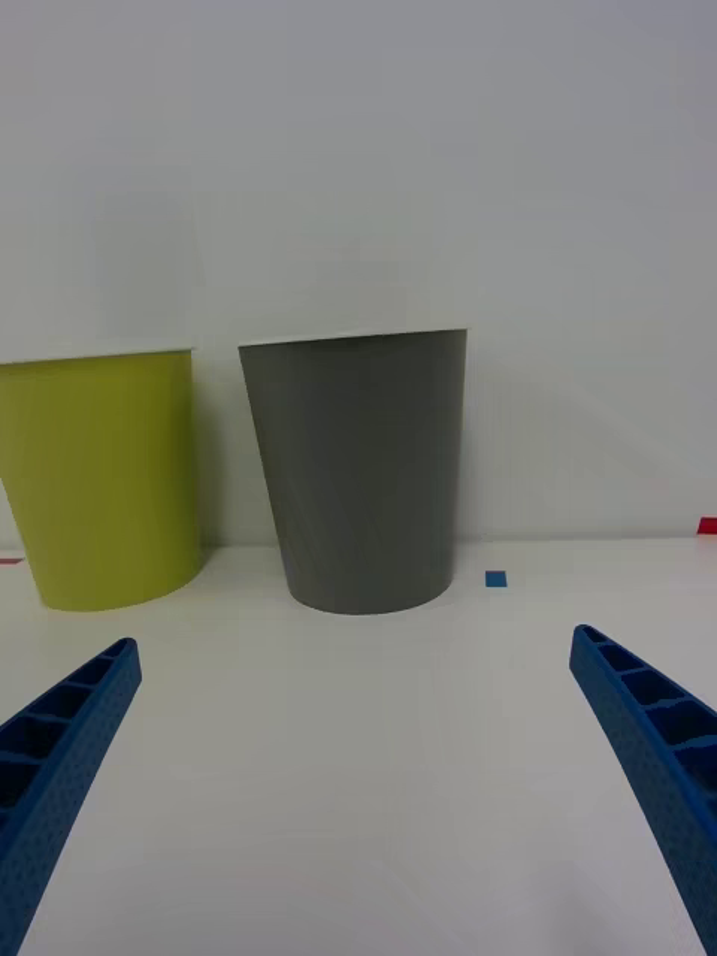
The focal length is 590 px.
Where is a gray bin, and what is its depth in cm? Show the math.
Location: (362, 466)
Opposite edges: (352, 337), (373, 613)
Span in pixels = √((373 - 352)² + (613 - 337)²) = 277 px
Actual span ≈ 22.6 cm
Distance from the camera = focal length × actual span / span in pixels = 590 × 22.6 / 277 = 48.1 cm
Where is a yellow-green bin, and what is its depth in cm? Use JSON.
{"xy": [97, 483], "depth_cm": 50.2}
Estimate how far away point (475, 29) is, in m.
0.52
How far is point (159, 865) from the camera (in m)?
0.26
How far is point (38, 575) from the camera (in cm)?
54.7
